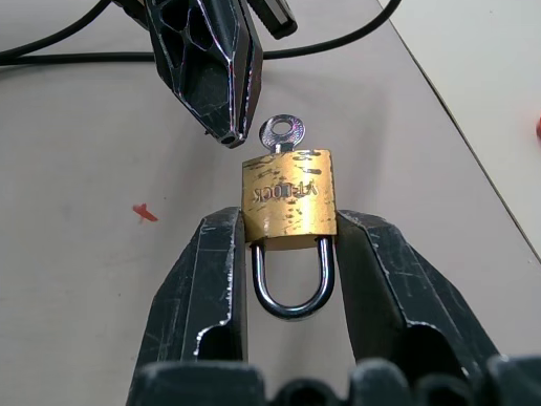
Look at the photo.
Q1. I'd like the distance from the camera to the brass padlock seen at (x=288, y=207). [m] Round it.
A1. 0.10m

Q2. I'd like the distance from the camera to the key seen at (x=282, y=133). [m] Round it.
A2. 0.12m

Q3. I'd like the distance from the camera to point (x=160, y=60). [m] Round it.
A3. 0.11m

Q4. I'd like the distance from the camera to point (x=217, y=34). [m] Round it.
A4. 0.11m

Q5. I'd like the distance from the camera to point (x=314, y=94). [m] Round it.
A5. 0.27m

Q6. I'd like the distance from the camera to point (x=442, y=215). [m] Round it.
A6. 0.23m

